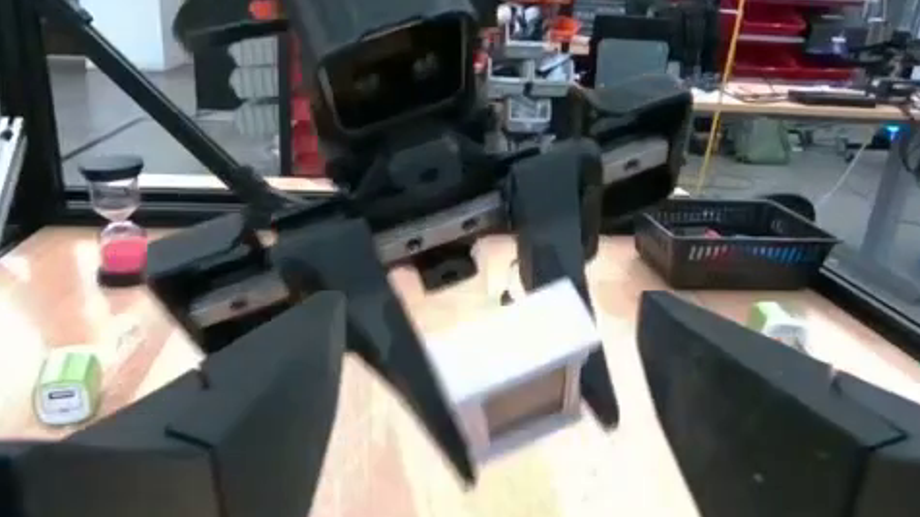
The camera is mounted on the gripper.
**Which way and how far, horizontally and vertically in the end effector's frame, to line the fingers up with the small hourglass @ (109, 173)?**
Left 25.4 cm, down 8.4 cm.

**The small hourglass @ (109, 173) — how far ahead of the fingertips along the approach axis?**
35.6 cm.

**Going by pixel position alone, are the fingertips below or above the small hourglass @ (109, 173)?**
Below.

